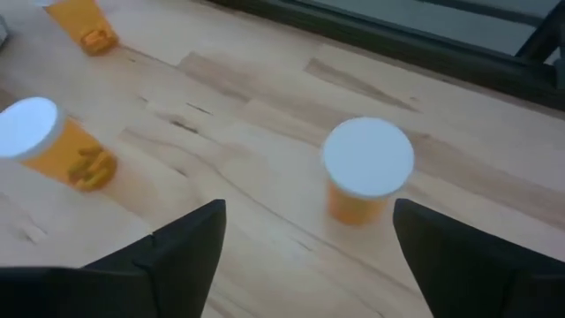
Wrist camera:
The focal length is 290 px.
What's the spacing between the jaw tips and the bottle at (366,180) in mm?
43 millimetres
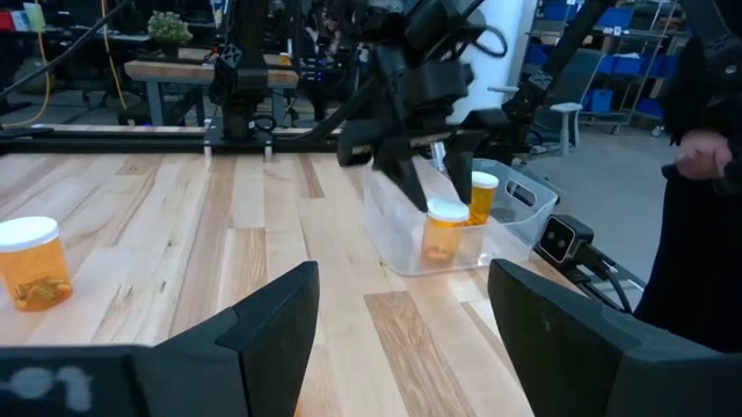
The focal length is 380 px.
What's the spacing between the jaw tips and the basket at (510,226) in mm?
331 millimetres
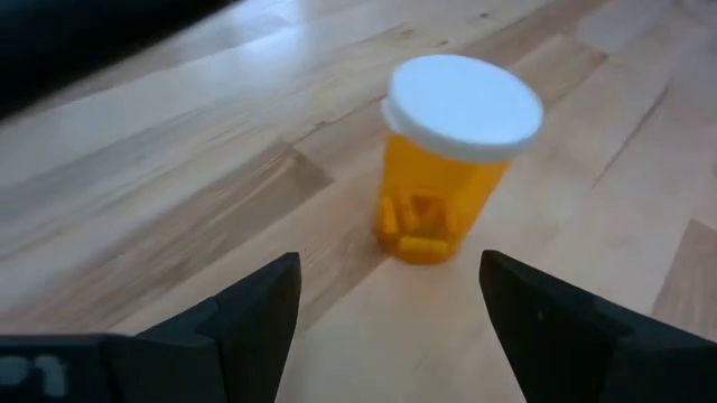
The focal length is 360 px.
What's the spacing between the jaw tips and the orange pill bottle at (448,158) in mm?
36 millimetres
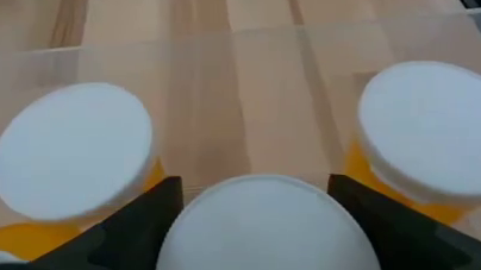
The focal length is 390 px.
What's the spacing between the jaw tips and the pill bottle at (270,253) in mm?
42 millimetres
